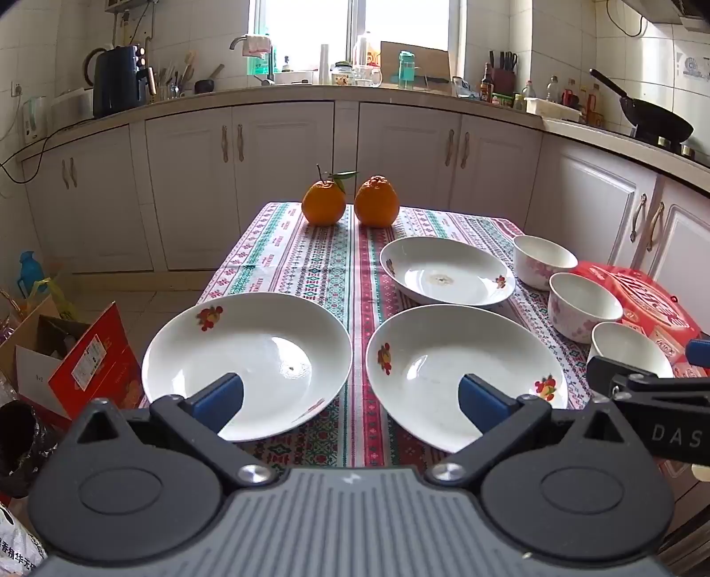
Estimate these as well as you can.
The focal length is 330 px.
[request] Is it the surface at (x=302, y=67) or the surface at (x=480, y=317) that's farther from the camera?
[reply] surface at (x=302, y=67)
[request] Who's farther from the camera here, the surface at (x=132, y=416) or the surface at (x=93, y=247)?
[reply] surface at (x=93, y=247)
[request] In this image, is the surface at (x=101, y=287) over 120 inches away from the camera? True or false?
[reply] false
